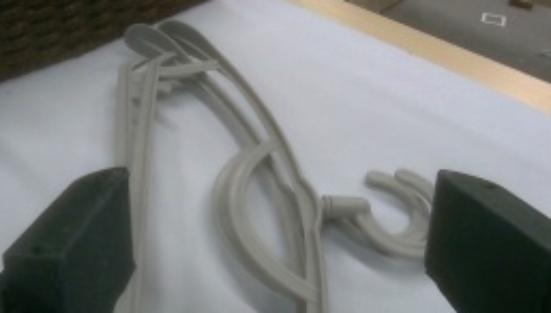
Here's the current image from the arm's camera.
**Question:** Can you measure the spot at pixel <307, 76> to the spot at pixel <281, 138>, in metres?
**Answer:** 0.113 metres.

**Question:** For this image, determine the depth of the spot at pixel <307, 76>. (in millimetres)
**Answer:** 398 millimetres.

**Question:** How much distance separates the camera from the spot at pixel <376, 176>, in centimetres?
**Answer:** 30.9 centimetres.

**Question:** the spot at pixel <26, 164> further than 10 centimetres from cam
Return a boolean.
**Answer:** True

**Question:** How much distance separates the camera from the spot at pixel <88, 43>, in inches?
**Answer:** 15.4 inches.

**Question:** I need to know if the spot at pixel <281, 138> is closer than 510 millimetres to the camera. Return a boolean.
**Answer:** True

